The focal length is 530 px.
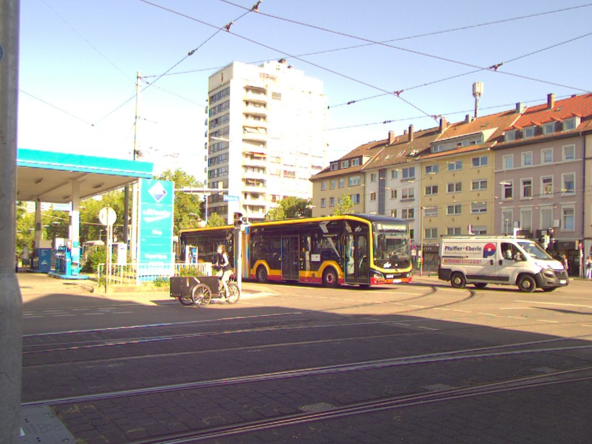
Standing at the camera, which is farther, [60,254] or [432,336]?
[60,254]

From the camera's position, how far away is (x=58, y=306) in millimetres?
12904

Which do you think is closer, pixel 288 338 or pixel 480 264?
pixel 288 338

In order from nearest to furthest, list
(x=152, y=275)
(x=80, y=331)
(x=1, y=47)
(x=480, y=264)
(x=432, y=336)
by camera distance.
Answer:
(x=1, y=47)
(x=80, y=331)
(x=432, y=336)
(x=152, y=275)
(x=480, y=264)

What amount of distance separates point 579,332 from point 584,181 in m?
55.0

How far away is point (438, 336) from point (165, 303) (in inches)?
308

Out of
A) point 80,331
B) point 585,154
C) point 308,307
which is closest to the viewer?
point 80,331

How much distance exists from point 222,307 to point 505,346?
6654 millimetres

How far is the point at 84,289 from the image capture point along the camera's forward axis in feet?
54.0

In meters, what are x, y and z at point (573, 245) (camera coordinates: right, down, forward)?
(26.96, 2.36, 56.17)

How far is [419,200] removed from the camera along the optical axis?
7533 cm

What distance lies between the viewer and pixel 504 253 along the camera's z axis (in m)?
23.4

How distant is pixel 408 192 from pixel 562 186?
20.3 meters

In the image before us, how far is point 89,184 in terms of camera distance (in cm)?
2800

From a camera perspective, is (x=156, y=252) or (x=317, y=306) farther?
(x=156, y=252)

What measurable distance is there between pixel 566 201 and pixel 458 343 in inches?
2289

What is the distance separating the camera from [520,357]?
24.6ft

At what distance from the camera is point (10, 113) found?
63.8 inches

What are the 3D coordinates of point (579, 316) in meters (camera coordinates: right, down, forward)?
(6.36, 2.09, 12.92)

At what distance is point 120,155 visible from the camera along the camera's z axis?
2284 cm

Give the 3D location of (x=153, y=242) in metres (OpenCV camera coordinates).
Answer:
(-5.34, 0.71, 19.33)

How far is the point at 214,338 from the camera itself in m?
8.00

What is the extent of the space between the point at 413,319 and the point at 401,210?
69.1 metres
